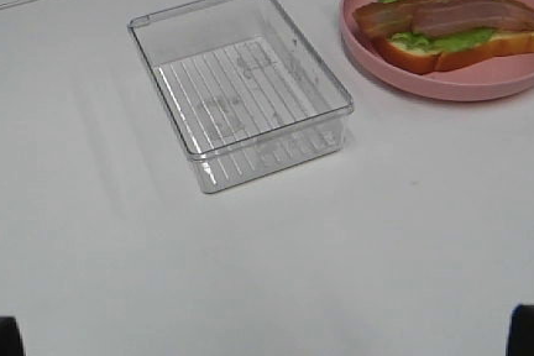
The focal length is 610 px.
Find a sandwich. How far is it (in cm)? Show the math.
Position in the image: (428, 25)
Opposite edges: (368, 38), (524, 3)
Apparent size = √((524 - 368)² + (38 - 3)²) = 160 px
True size ≈ 14.4 cm
Depth = focal length · true size / apparent size = 610 · 14.4 / 160 = 54.9 cm
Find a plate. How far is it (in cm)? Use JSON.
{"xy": [500, 77], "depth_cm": 53.7}
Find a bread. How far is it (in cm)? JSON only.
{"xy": [504, 43], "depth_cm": 54.2}
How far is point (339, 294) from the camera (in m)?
0.408
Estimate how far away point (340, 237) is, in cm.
43.9
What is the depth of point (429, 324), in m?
0.390
